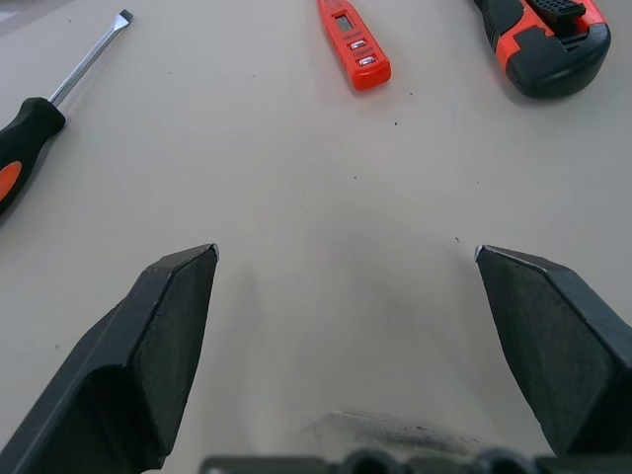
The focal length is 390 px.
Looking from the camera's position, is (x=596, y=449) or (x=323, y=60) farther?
(x=323, y=60)

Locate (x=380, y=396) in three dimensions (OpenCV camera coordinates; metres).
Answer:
(0.016, 0.041, 0.099)

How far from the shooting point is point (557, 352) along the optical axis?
2.72 inches

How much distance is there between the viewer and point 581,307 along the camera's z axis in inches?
2.58

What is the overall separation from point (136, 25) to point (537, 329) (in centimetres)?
25.4

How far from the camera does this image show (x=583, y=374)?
63 mm

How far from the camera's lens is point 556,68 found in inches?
5.13

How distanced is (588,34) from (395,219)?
94 mm

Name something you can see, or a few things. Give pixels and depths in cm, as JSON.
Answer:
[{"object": "tester", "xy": [355, 44], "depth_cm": 16.0}]

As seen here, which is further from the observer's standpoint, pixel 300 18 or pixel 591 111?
pixel 300 18

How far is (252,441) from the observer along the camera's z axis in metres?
0.100

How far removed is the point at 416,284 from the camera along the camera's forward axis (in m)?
0.112

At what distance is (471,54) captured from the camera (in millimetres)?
156

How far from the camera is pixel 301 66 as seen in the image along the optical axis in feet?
0.569

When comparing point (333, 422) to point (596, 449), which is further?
point (333, 422)

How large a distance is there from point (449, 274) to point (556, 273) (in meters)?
0.037

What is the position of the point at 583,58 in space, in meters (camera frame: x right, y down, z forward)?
(0.089, -0.060, 0.129)

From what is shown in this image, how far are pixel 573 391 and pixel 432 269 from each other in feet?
0.168
